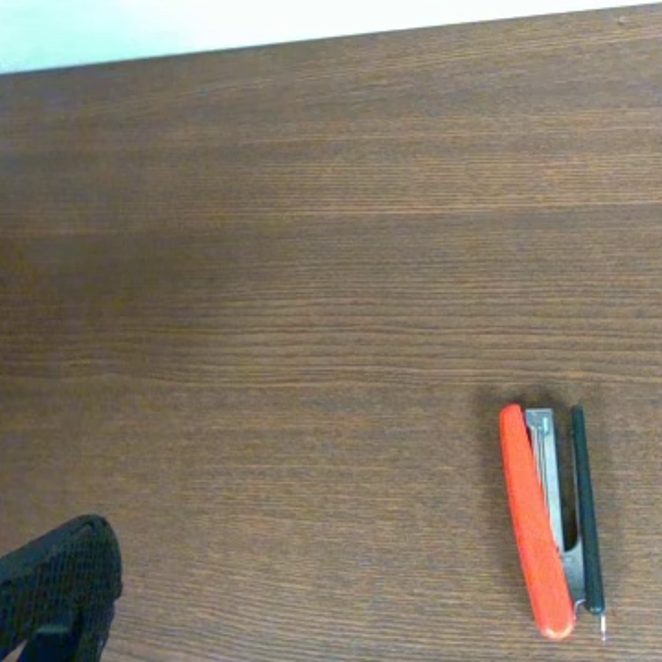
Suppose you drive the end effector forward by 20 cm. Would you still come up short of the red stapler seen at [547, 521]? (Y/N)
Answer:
N.
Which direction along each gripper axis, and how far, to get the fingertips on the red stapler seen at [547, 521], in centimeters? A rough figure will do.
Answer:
Right 6 cm / down 12 cm / forward 13 cm.
